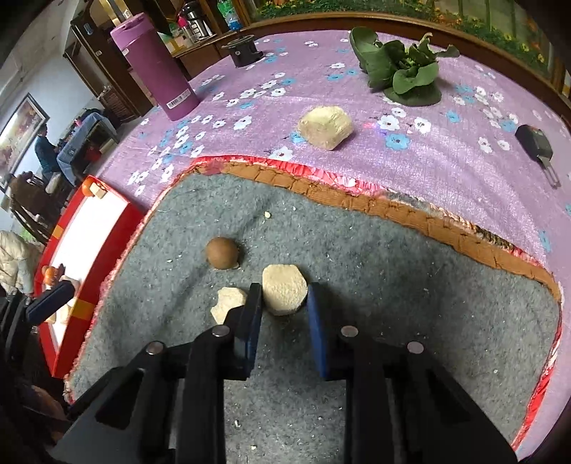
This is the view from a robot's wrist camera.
Determine whether the brown round fruit at x=222, y=252 is wider than 4 cm.
No.
What's the z-distance of the pale chunk at x=284, y=293 from the camera? Give it in cm.
11.7 cm.
Between the brown round fruit at x=222, y=252 and the grey mat at x=393, y=286, which is at greater depth?
The brown round fruit.
